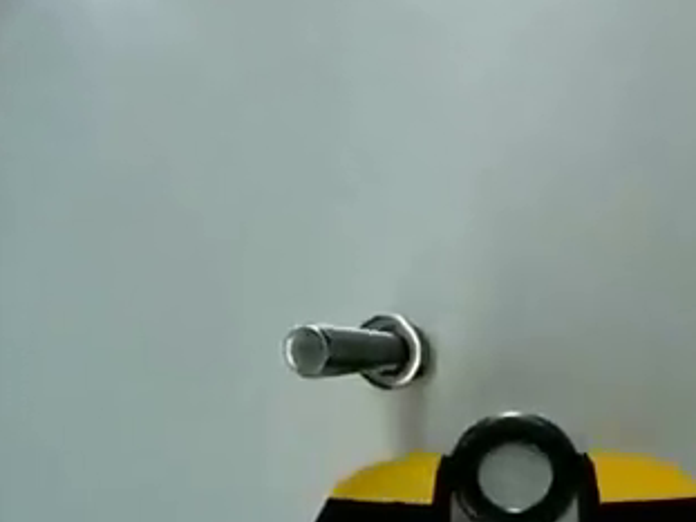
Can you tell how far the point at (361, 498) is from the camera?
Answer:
Roughly 91mm.
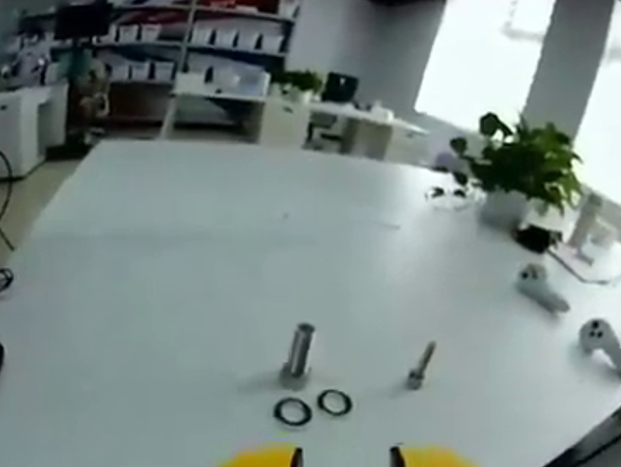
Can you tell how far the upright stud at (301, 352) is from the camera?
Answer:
Roughly 331mm.
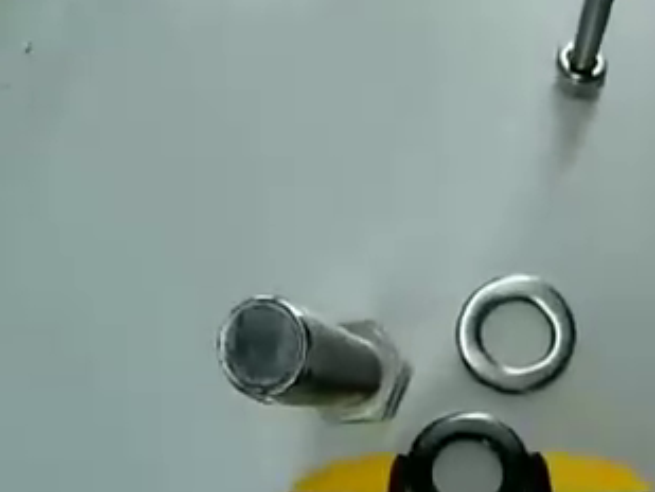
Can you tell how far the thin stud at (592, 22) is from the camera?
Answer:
Roughly 113mm.
